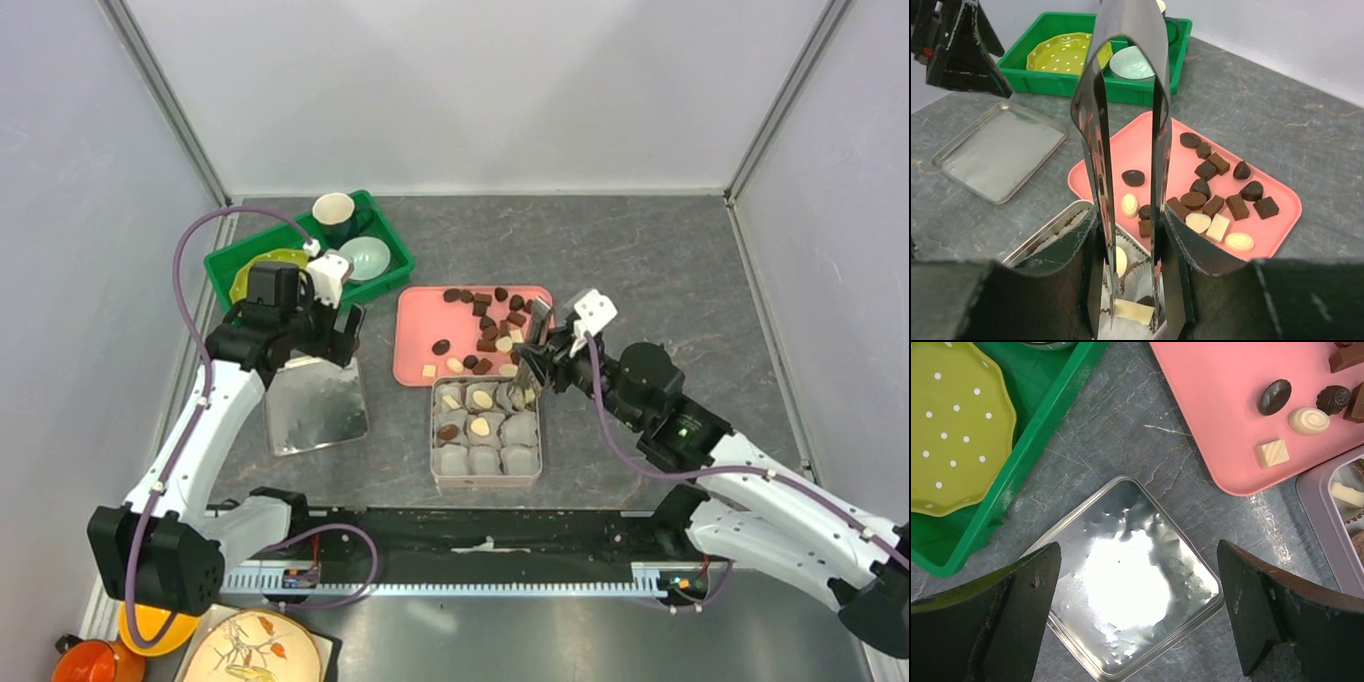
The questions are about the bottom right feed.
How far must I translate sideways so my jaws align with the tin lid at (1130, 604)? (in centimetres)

Estimate: 1.1 centimetres left.

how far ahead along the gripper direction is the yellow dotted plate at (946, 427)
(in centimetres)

Still 18.8 centimetres.

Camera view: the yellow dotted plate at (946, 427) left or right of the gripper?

Hmm, left.

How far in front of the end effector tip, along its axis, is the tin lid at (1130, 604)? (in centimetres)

Approximately 4.2 centimetres.

